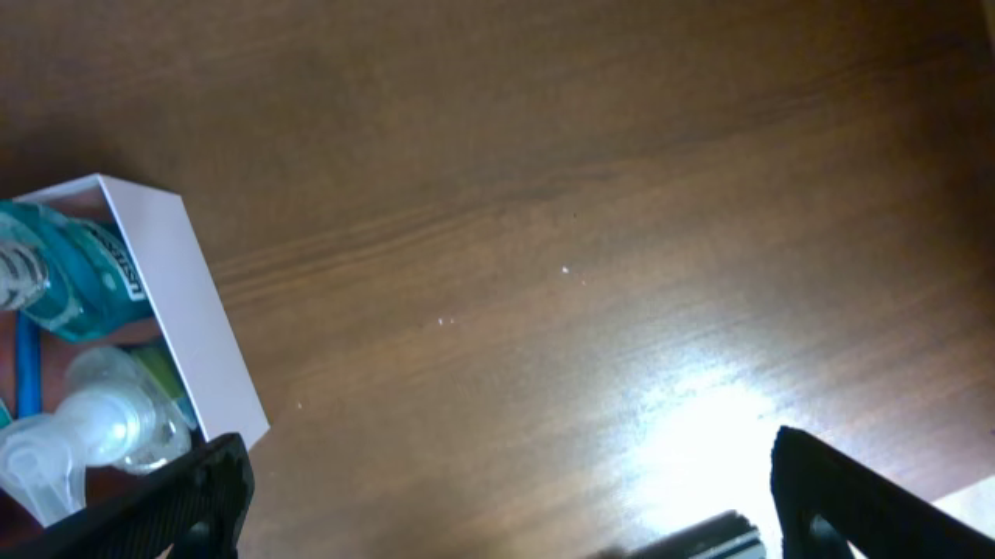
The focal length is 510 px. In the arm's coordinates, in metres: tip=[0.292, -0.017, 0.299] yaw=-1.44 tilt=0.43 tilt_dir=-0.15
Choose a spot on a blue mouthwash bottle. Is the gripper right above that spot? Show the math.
Blue mouthwash bottle: at (70, 281)
Going straight down, the gripper lands at: (446, 315)
Error right in the picture ~ -0.189 m
Error up in the picture ~ 0.030 m
Picture right, in the arm's axes = (cos(yaw), sin(yaw)) = (cos(-1.44), sin(-1.44)) = (0.130, -0.991)
Picture up, in the arm's axes = (-sin(yaw), cos(yaw)) = (0.991, 0.130)
Move = error right * picture right + error up * picture up = -0.189 * (0.130, -0.991) + 0.030 * (0.991, 0.130) = (0.005, 0.191) m
New position = tip + move = (0.292, -0.017) + (0.005, 0.191) = (0.297, 0.174) m
Length of the move = sqrt(0.005**2 + 0.191**2) = 0.191 m
Lined up (within 0.02 m)? 0.191 >= 0.02, so no
